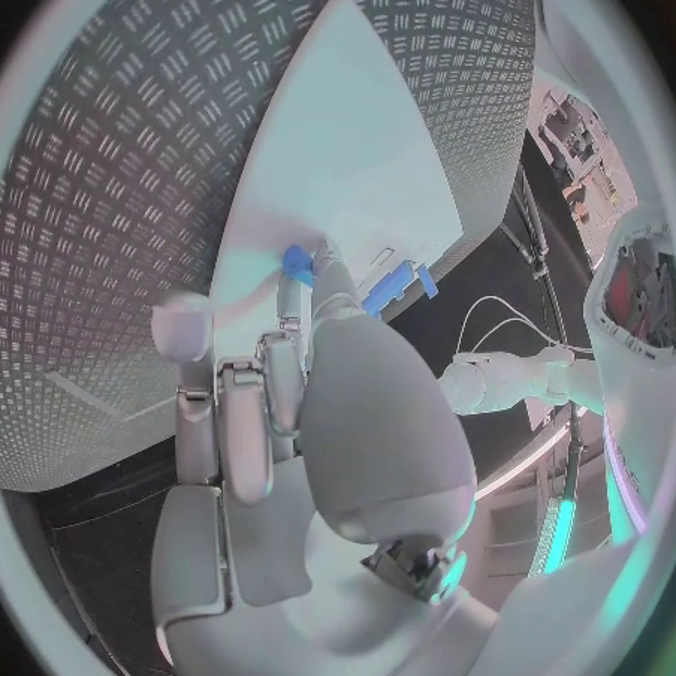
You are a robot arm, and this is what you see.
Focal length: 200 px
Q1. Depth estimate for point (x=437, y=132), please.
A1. about 9.0 centimetres

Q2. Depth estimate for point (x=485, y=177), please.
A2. about 16.7 centimetres

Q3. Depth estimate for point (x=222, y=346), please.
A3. about 15.2 centimetres

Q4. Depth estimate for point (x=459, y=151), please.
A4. about 11.4 centimetres

